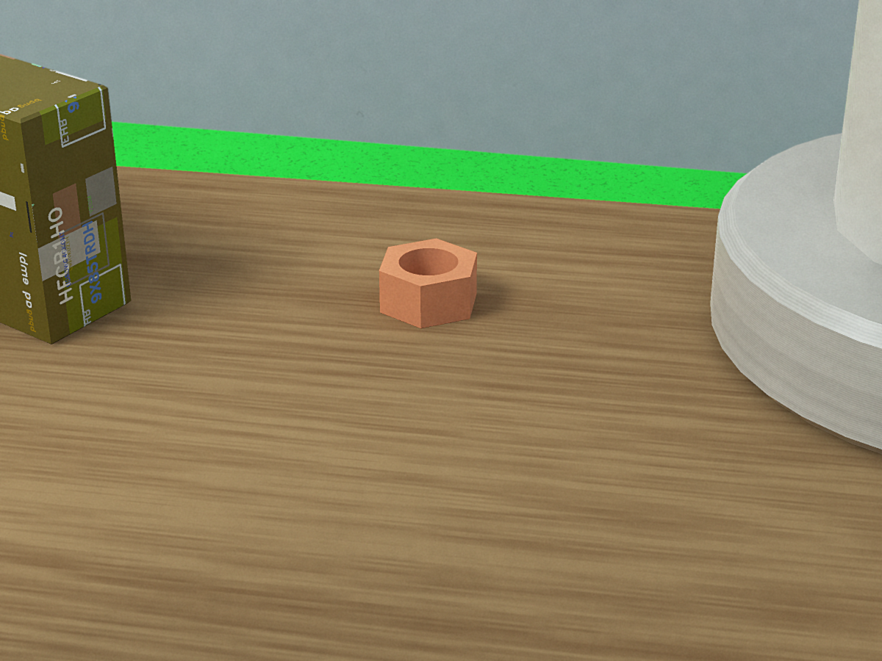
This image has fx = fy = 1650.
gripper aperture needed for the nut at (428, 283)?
about 27 millimeters
